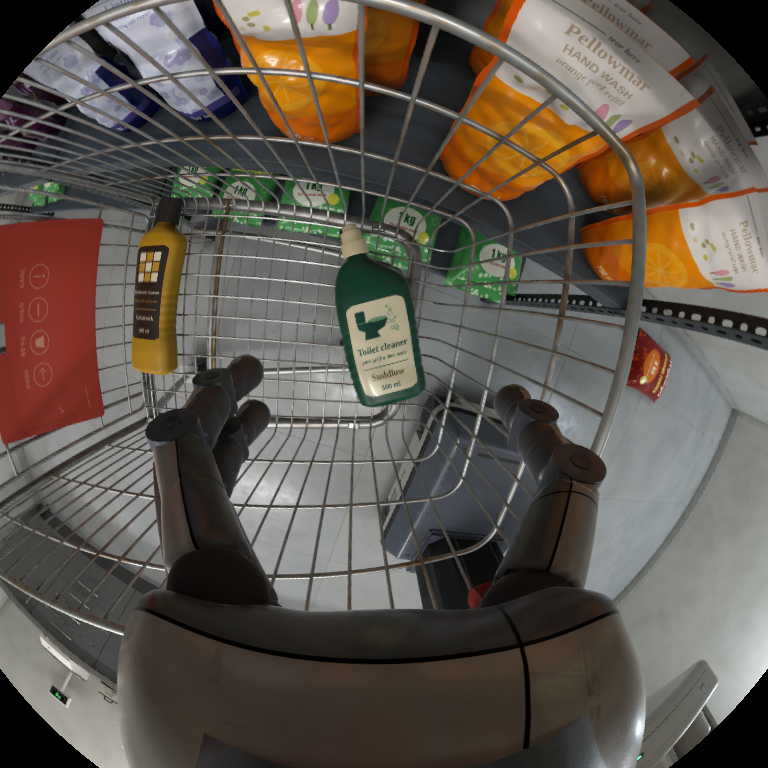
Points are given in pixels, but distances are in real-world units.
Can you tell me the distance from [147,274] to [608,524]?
222.0cm

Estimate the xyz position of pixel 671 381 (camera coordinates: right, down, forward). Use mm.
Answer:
(1563, -14, 1009)

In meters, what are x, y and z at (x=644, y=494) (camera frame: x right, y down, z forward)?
(1.696, 0.719, 1.230)

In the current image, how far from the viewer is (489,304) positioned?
2.814ft

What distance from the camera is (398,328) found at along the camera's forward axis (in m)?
0.310

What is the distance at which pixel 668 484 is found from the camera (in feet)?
4.112

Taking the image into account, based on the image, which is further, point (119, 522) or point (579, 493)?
point (119, 522)

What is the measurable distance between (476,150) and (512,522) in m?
0.960

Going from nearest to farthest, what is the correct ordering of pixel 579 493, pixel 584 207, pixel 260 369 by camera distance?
pixel 579 493 → pixel 260 369 → pixel 584 207

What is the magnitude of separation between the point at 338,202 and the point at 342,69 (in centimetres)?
45.4

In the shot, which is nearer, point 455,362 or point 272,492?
point 455,362

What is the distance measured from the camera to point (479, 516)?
0.777 metres

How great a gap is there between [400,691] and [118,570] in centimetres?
257.1

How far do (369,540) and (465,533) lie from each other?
0.487 metres

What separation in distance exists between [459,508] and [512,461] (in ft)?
0.667

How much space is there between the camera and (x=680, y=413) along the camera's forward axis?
1.080 metres

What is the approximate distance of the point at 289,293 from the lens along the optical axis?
81.5 centimetres

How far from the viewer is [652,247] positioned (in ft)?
0.573

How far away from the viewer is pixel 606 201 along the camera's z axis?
242 millimetres

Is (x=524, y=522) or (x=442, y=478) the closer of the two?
(x=524, y=522)

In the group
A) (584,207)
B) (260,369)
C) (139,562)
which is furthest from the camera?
(584,207)

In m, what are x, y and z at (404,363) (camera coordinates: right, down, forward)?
(0.023, -0.023, 0.321)

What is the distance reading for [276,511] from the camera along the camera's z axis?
103.5 centimetres
